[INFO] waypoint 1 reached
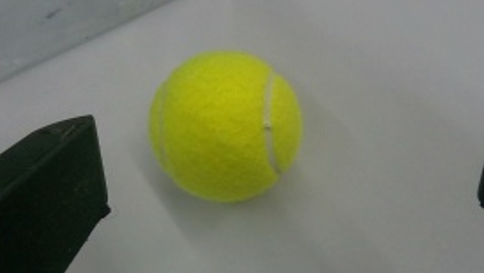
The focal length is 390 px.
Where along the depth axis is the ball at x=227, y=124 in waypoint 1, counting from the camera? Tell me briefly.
14.4cm or so.
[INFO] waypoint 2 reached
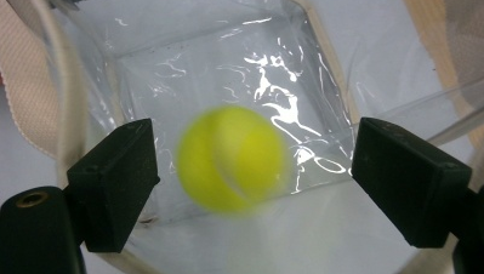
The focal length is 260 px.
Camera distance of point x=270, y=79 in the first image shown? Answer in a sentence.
It's about 15.7cm away.
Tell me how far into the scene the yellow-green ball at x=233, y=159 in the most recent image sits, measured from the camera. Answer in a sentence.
That's 27.7cm.
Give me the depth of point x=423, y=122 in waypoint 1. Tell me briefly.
Depth: 21.1cm.
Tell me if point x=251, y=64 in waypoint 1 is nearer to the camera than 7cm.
No.
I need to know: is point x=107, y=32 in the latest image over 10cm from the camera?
Yes.
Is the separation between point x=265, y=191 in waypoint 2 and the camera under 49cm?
Yes.
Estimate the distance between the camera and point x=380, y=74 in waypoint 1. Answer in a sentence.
That's 22.8cm.
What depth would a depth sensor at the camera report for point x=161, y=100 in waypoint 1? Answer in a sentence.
That's 15.9cm.
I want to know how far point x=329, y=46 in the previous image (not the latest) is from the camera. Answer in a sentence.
I'd say 24.0cm.
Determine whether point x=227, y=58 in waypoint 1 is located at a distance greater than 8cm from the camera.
Yes.
